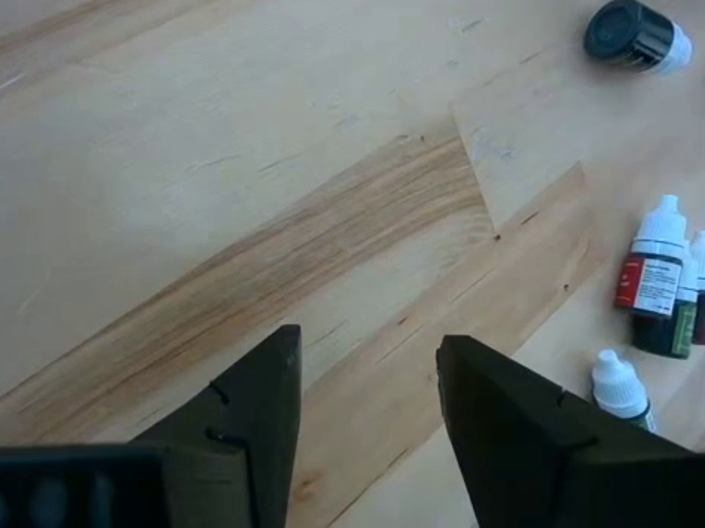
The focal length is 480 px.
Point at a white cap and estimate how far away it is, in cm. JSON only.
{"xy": [619, 393], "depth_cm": 17.9}
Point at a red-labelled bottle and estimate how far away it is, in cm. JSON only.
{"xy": [649, 277], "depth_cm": 18.0}
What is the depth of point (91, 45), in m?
0.094
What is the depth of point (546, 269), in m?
0.170
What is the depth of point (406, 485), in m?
0.151
